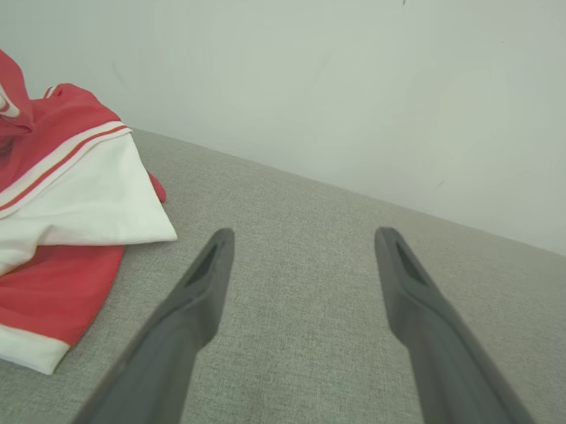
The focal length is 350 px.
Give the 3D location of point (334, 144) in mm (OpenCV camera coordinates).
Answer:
(93, -118, 608)

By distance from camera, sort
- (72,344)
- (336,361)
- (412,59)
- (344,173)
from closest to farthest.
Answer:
(72,344) < (336,361) < (412,59) < (344,173)

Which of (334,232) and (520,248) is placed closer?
(334,232)

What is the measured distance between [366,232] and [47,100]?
313 mm

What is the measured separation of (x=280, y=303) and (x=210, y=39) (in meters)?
0.463

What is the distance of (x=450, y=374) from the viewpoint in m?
0.062

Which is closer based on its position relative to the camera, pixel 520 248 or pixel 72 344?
pixel 72 344

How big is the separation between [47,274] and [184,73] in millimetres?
450

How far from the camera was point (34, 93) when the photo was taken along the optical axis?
2.038 feet

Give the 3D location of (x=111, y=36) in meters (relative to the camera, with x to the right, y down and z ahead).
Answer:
(-0.269, -0.278, 0.565)

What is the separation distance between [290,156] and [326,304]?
1.309ft

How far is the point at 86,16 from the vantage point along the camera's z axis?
0.555 metres

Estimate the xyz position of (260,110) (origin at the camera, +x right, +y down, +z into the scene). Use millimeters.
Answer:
(-35, -171, 595)

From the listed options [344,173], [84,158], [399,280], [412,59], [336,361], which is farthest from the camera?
[344,173]

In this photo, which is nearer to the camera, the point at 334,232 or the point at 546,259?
the point at 334,232

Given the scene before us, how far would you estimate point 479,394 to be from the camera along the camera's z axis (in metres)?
0.057

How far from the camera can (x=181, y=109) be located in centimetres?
60.6

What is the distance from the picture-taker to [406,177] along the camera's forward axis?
2.043 feet

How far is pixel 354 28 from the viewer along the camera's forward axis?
0.526 meters

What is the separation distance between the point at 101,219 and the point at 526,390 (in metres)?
0.336

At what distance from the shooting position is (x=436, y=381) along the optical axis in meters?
0.065

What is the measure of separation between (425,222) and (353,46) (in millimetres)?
294

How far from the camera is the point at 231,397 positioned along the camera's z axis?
7.68 inches
